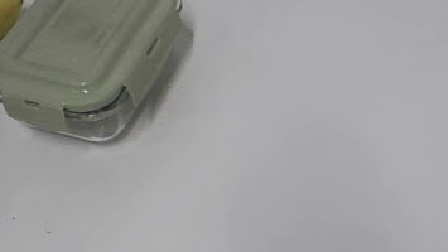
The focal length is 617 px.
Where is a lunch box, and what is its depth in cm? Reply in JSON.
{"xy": [85, 49], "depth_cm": 41.8}
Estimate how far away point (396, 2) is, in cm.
52.3
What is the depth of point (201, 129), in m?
0.452
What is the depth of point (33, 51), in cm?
41.9
